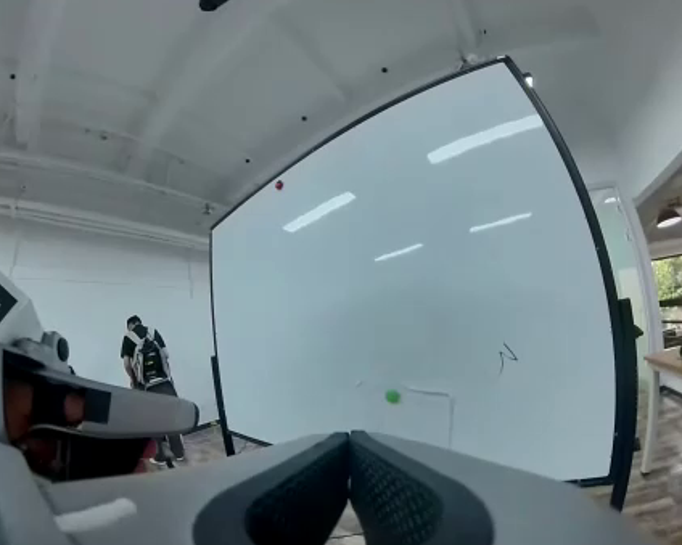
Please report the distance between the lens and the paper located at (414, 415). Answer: 0.42 meters
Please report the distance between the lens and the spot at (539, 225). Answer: 0.35 meters
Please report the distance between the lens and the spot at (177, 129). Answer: 2.54 meters
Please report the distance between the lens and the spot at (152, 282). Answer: 3.12 meters
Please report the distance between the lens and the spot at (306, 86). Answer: 2.39 meters
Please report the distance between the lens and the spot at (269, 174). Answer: 3.57 meters
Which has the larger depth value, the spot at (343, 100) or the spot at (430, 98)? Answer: the spot at (343, 100)
